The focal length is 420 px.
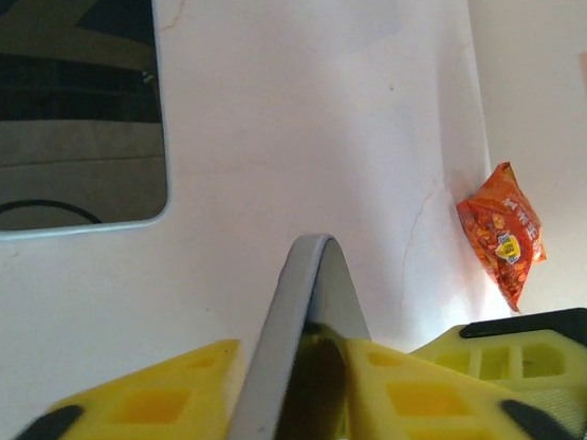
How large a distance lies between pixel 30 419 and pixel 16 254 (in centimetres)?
5.4

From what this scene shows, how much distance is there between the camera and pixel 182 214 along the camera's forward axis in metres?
0.18

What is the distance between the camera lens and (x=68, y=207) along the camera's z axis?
0.454 ft

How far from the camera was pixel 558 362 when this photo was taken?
111mm

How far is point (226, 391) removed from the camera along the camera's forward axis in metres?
0.07

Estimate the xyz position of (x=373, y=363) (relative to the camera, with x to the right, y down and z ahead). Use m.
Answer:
(0.015, 0.027, 0.079)

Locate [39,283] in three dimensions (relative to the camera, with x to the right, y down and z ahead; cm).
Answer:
(-8.7, 2.2, 13.9)

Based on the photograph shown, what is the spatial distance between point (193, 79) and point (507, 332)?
6.52 inches

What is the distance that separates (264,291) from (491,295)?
401 mm

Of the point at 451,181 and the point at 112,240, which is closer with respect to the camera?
the point at 112,240

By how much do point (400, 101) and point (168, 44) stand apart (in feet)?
0.78

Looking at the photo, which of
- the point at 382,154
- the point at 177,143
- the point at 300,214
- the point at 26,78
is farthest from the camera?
the point at 382,154

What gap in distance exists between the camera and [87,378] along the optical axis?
0.490ft

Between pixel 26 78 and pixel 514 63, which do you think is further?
pixel 514 63

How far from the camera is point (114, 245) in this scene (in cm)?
16.0

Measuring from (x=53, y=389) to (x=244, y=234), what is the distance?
0.346ft

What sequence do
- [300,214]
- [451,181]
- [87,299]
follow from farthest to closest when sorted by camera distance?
[451,181], [300,214], [87,299]

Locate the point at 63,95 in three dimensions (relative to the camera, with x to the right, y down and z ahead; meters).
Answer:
(-0.079, -0.043, 0.139)

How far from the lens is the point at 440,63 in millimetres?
455

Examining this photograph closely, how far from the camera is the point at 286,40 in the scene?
0.824ft

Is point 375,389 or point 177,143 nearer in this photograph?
point 375,389

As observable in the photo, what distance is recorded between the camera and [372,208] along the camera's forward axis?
316 mm

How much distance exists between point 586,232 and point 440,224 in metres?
0.27
